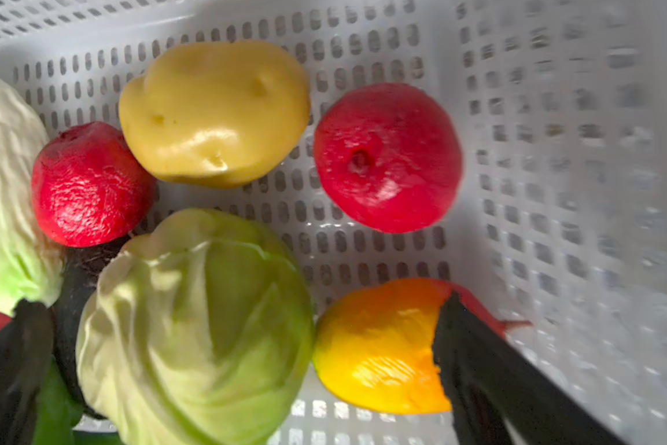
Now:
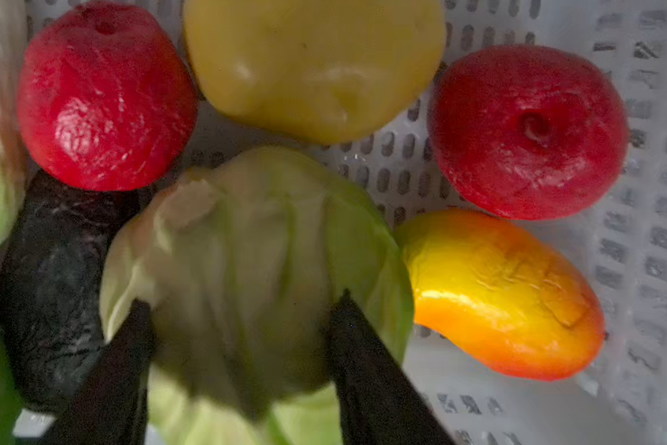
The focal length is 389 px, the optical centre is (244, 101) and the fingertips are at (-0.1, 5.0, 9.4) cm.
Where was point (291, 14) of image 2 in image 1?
[168, 105]
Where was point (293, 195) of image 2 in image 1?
[188, 248]
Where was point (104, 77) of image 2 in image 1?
[69, 174]
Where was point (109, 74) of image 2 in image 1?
[72, 172]
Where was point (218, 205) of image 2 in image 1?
[134, 267]
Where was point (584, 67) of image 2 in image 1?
[394, 98]
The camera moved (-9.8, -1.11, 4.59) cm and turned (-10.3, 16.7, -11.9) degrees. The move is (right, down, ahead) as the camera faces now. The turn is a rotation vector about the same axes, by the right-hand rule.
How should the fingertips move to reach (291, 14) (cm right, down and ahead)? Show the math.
Match in image 1: (168, 105)
Lens distortion: small
Corrected for the turn = (168, 105) rotated by (10.3, -16.7, 11.9) degrees = (46, 0)
Shift in x = 46 - 291 = -245 px
Pixels from centre = 46 - 244 = -198 px
Depth = (focal length × move right - pixels from centre × move ahead) / shift = (389 × (-9.8) - (-198) × 4.59) / (-245) = (-3812.2 - (-908.82)) / (-245) = -2903.38 / (-245) = 11.9 cm
Right of the camera = (x - centre x) × depth / focal length = (291 - 244) × 11.9 / 389 = 1.4 cm
Down from the camera = (y - centre y) × depth / focal length = (14 - 101) × 11.9 / 389 = -2.7 cm
Offset = (right, down, depth) - fingertips = (1.4, -2.7, 11.9) - (-0.1, 5.0, 9.4) = (1.5, -7.7, 2.5) cm
Would the fingertips close on that exact spot? no
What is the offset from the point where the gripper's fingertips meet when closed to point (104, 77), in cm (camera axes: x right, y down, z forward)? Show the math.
Match in image 1: (69, 174)
Lens distortion: small
Corrected for the turn = (69, 174) rotated by (10.3, -16.7, 11.9) degrees = (-97, 53)
Shift in x = -97 - 104 = -201 px
Pixels from centre = -97 - 244 = -341 px
Depth = (focal length × move right - pixels from centre × move ahead) / shift = (389 × (-9.8) - (-341) × 4.59) / (-201) = (-3812.2 - (-1565.19)) / (-201) = -2247.01 / (-201) = 11.2 cm
Right of the camera = (x - centre x) × depth / focal length = (104 - 244) × 11.2 / 389 = -4.0 cm
Down from the camera = (y - centre y) × depth / focal length = (77 - 101) × 11.2 / 389 = -0.7 cm
Offset = (right, down, depth) - fingertips = (-4.0, -0.7, 11.2) - (-0.1, 5.0, 9.4) = (-3.9, -5.7, 1.8) cm
Would the fingertips close on that exact spot? no
